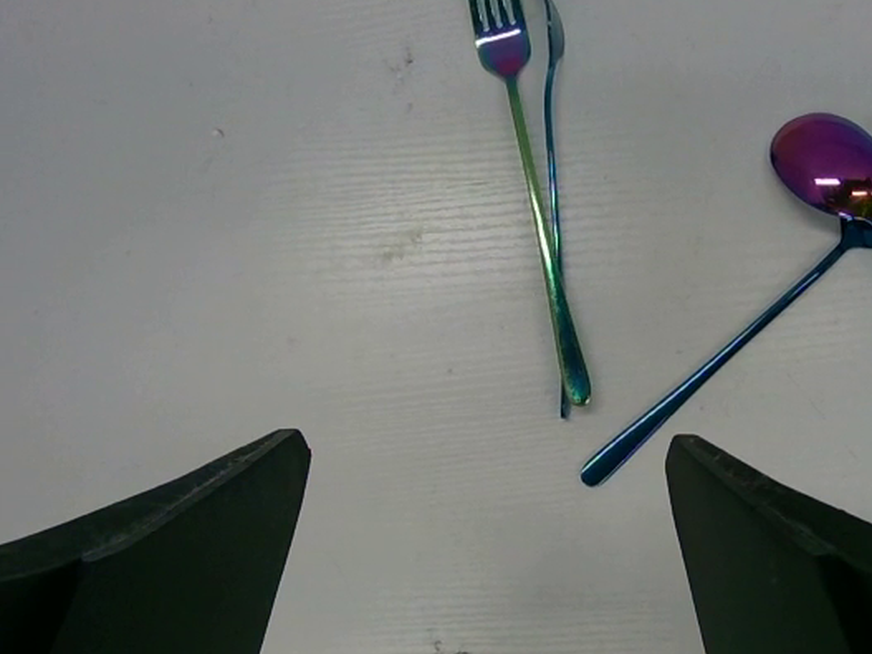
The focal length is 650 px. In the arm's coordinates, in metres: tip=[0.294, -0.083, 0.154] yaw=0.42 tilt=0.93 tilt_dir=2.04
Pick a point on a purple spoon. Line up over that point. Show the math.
Purple spoon: pixel (826, 159)
Where the gripper would land: (518, 424)
Gap right in the image ~ 0.128 m
Gap up in the image ~ 0.110 m
Image right, in the arm's axes = (cos(yaw), sin(yaw)) = (cos(0.42), sin(0.42)) = (0.913, 0.408)
Image up, in the arm's axes = (-sin(yaw), cos(yaw)) = (-0.408, 0.913)
Move = gap right * image right + gap up * image up = 0.128 * (0.913, 0.408) + 0.110 * (-0.408, 0.913) = (0.072, 0.153) m
Target = tip + move = (0.294, -0.083) + (0.072, 0.153) = (0.366, 0.070) m
Length of the move = sqrt(0.072**2 + 0.153**2) = 0.169 m
Lined up before moving (within 0.02 m)? 0.169 >= 0.02, so no
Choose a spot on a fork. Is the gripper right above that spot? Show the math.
Fork: pixel (500, 27)
Where the gripper would land: (518, 424)
Gap right in the image ~ -0.008 m
Gap up in the image ~ 0.176 m
Image right, in the arm's axes = (cos(yaw), sin(yaw)) = (cos(0.42), sin(0.42)) = (0.913, 0.408)
Image up, in the arm's axes = (-sin(yaw), cos(yaw)) = (-0.408, 0.913)
Move = gap right * image right + gap up * image up = -0.008 * (0.913, 0.408) + 0.176 * (-0.408, 0.913) = (-0.079, 0.157) m
Target = tip + move = (0.294, -0.083) + (-0.079, 0.157) = (0.215, 0.074) m
Length of the move = sqrt((-0.079)**2 + 0.157**2) = 0.176 m
Lined up (within 0.02 m)? 0.176 >= 0.02, so no
